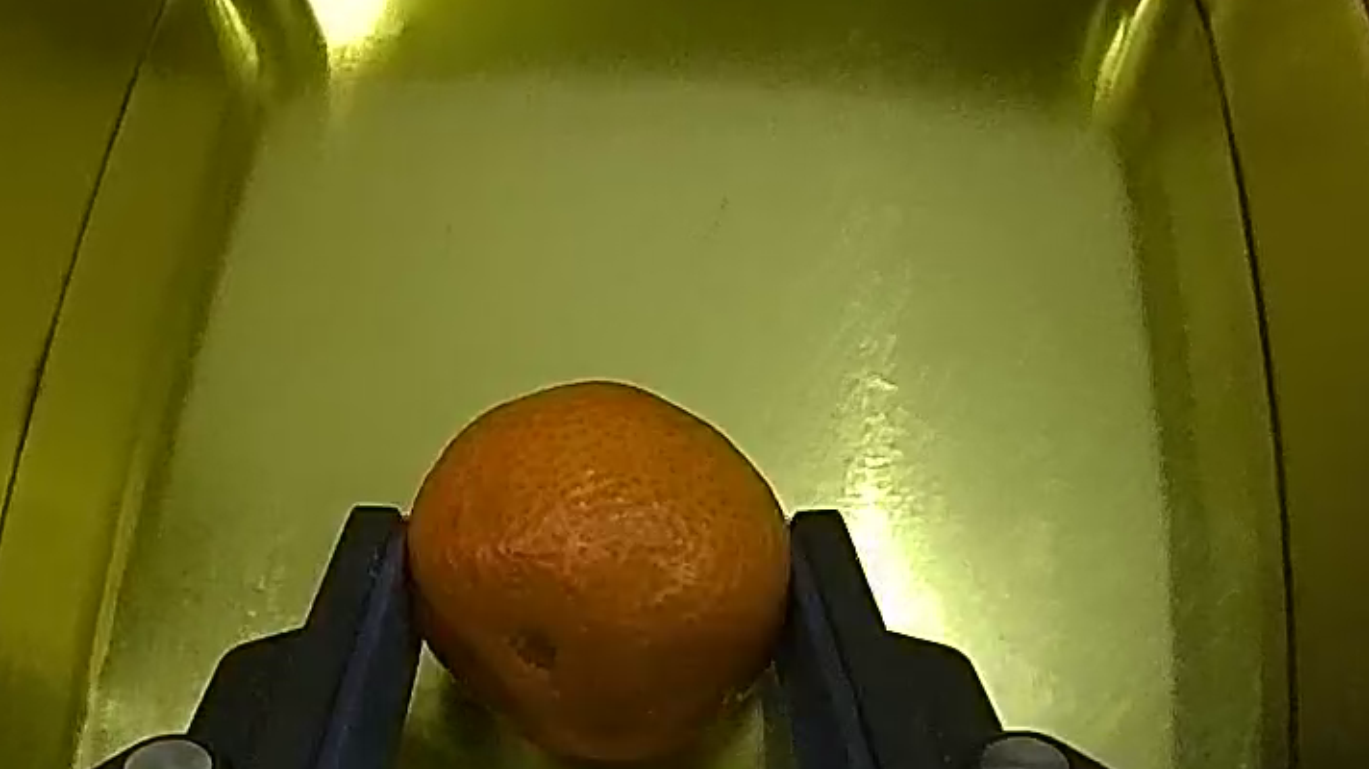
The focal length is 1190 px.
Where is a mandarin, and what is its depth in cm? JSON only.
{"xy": [598, 570], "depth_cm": 10.1}
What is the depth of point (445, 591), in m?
0.107
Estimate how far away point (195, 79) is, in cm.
18.3
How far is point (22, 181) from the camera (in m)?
0.151
